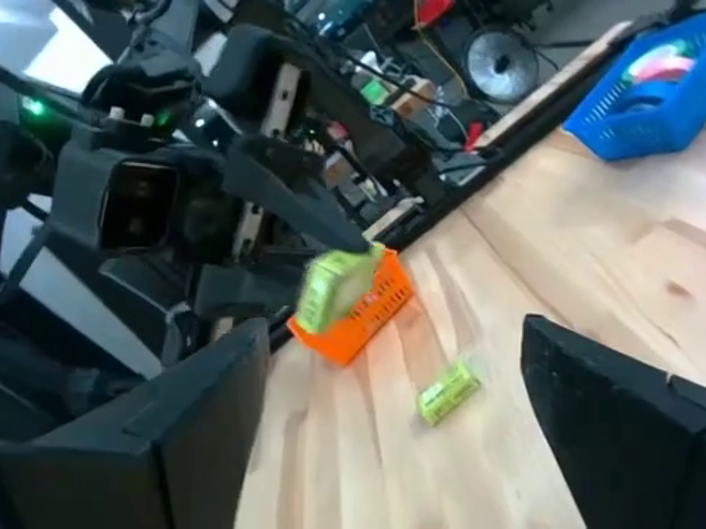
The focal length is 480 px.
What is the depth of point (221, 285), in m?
0.234
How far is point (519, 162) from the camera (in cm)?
63.7
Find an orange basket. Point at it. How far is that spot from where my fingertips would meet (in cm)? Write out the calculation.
Where the fingertips would meet: at (404, 344), depth ≈ 10.9 cm
Orange basket: at (340, 343), depth ≈ 55.5 cm
Ahead = object depth − fingertip depth = 55.5 − 10.9 = 44.6 cm
Right of the fingertips ≈ -3.1 cm
Down from the fingertips ≈ 7.4 cm
Distance = √(ahead² + right² + down²) = √(44.6² + (-3.1)² + 7.4²) = 45.3 cm
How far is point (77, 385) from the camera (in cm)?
72.6
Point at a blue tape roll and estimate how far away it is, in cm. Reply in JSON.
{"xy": [647, 94], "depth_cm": 41.9}
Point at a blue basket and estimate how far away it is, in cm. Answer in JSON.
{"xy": [624, 134], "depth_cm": 44.6}
